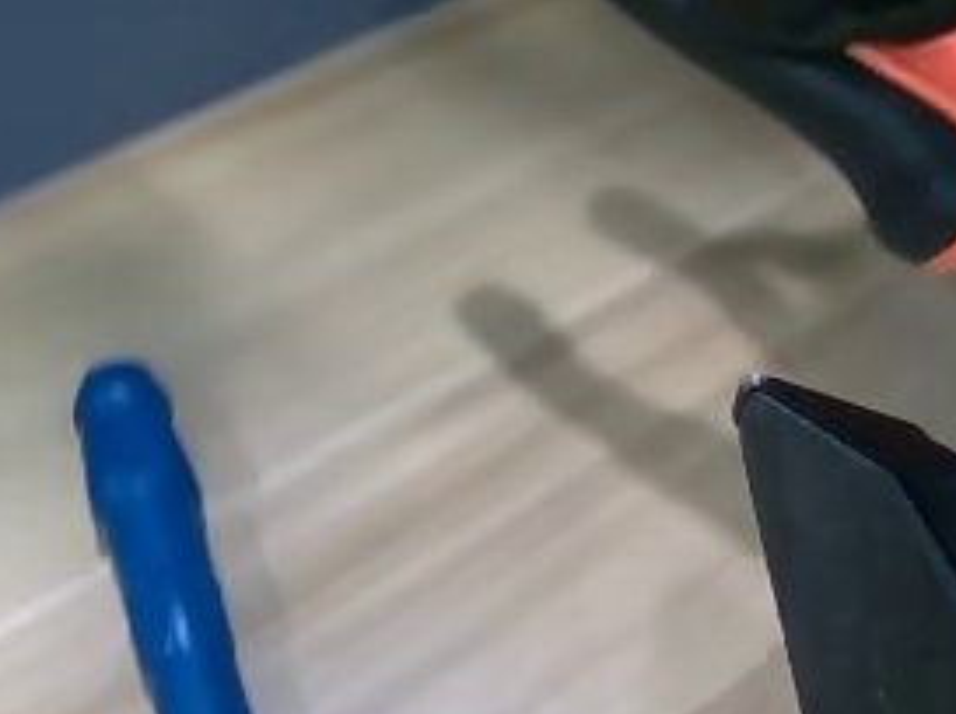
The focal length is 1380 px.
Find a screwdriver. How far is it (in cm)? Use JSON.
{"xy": [145, 491], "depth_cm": 25.1}
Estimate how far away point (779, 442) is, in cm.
11.9
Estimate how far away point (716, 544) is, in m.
0.262
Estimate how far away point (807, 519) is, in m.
0.114
